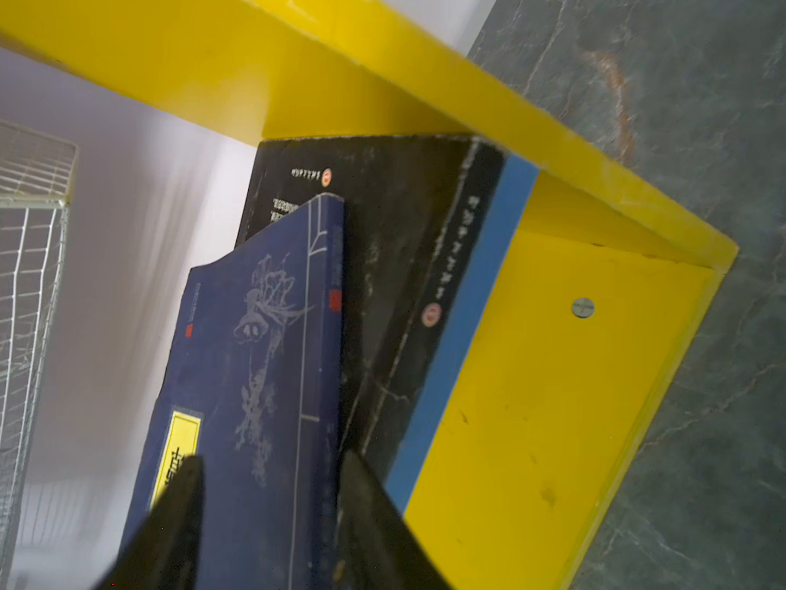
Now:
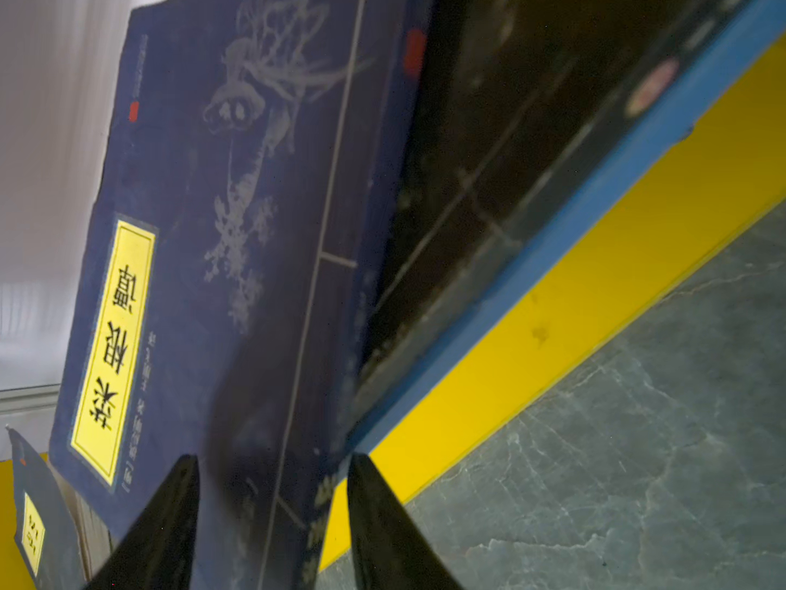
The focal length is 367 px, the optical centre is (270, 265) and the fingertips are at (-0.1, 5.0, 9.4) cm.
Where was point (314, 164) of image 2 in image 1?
[294, 361]
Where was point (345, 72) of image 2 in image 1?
[303, 310]
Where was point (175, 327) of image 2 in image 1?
[214, 491]
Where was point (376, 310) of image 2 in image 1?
[339, 452]
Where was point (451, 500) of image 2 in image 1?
out of view
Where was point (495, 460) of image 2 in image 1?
out of view
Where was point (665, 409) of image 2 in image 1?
[689, 573]
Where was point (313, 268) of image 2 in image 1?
[297, 426]
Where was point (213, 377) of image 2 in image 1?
[240, 530]
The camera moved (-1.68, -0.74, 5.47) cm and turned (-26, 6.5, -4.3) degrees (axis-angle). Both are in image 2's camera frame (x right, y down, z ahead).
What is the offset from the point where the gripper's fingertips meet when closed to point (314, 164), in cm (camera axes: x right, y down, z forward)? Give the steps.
In image 1: (294, 361)
Lens distortion: small
Corrected for the turn = (294, 361) rotated by (26, -6.5, 4.3) degrees = (251, 191)
Shift in x = 251 - 314 = -63 px
Pixels from centre = 251 - 270 = -19 px
Depth = (focal length * move right - pixels from centre * move ahead) / shift = (367 * (-1.68) - (-19) * 5.47) / (-63) = (-616.56 - (-103.93)) / (-63) = -512.63 / (-63) = 8.1 cm
Right of the camera = (x - centre x) * depth / focal length = (314 - 270) * 8.1 / 367 = 1.0 cm
Down from the camera = (y - centre y) * depth / focal length = (164 - 265) * 8.1 / 367 = -2.2 cm
From the fingertips = (right, down, depth) - fingertips = (1.0, -2.2, 8.1) - (-0.1, 5.0, 9.4) = (1.1, -7.2, -1.3) cm
Would the fingertips close on that exact spot? no
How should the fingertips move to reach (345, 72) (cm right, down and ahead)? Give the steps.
In image 1: (303, 310)
Lens distortion: small
Corrected for the turn = (303, 310) rotated by (26, -6.5, 4.3) degrees = (264, 140)
Shift in x = 264 - 345 = -81 px
Pixels from centre = 264 - 270 = -6 px
Depth = (focal length * move right - pixels from centre * move ahead) / shift = (367 * (-1.68) - (-6) * 5.47) / (-81) = (-616.56 - (-32.82)) / (-81) = -583.74 / (-81) = 7.2 cm
Right of the camera ≈ 1.5 cm
Down from the camera ≈ -3.6 cm
From the fingertips = (right, down, depth) - fingertips = (1.5, -3.6, 7.2) - (-0.1, 5.0, 9.4) = (1.6, -8.6, -2.2) cm
Would the fingertips close on that exact spot? no
